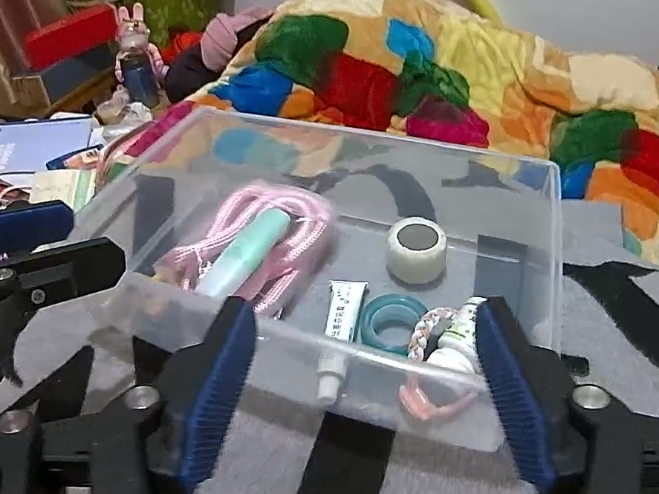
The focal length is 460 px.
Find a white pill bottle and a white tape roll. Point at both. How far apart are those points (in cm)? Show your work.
White pill bottle: at (457, 345), depth ≈ 21.6 cm
White tape roll: at (417, 249), depth ≈ 28.0 cm
Gap across the image ≈ 4.3 cm
Depth gap = 28.0 - 21.6 = 6.4 cm
Straight-line distance = √(gap across the image² + depth gap²) = √(4.3² + 6.4²) = 7.7 cm
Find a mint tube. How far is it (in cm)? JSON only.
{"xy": [252, 252], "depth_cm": 24.8}
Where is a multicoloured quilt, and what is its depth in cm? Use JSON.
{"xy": [483, 81], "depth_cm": 79.5}
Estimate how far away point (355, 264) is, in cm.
30.0
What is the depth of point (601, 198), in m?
0.520
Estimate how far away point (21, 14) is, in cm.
131.9
